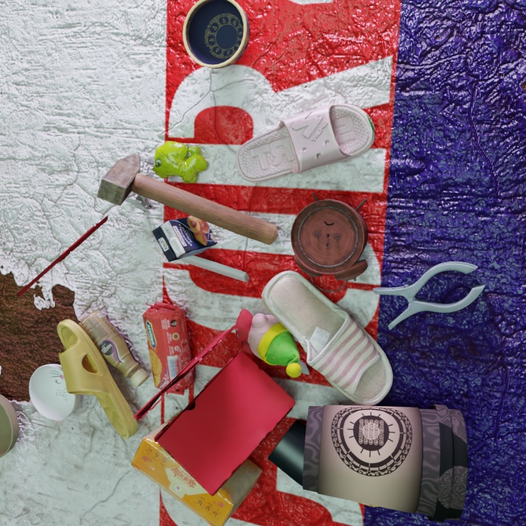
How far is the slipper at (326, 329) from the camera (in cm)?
108.0
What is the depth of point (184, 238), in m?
1.132
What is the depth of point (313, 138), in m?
1.049
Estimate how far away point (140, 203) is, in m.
1.192
